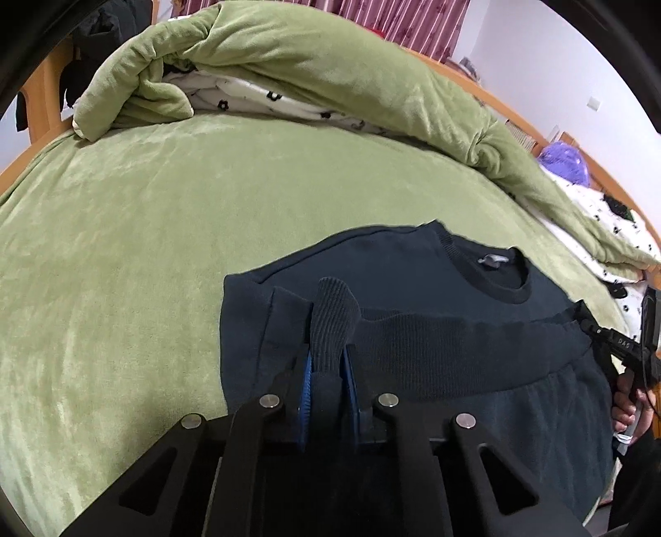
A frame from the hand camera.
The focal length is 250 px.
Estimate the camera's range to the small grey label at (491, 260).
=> 0.258 metres.
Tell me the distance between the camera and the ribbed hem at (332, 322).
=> It's roughly 0.139 metres from the lens.
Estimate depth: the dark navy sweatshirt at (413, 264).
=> 0.214 metres or so.
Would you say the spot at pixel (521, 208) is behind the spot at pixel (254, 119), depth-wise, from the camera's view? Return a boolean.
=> true
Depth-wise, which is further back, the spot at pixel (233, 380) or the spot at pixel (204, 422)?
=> The spot at pixel (233, 380) is further away.
